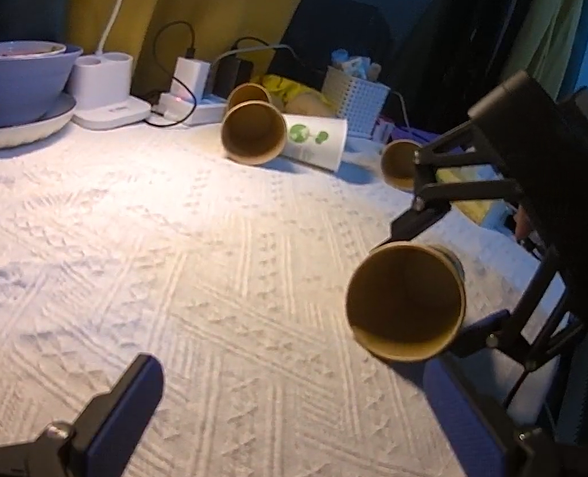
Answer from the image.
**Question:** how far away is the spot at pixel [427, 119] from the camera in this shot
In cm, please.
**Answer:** Close to 118.9 cm.

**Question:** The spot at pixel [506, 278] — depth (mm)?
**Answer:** Close to 376 mm.

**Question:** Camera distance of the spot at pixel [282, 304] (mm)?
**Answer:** About 217 mm.

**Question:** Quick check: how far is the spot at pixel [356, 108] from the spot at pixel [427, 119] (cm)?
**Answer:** Roughly 71.1 cm.

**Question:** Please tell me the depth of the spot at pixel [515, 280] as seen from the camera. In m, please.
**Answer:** Roughly 0.381 m.

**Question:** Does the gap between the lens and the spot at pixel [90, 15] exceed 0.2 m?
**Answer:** yes

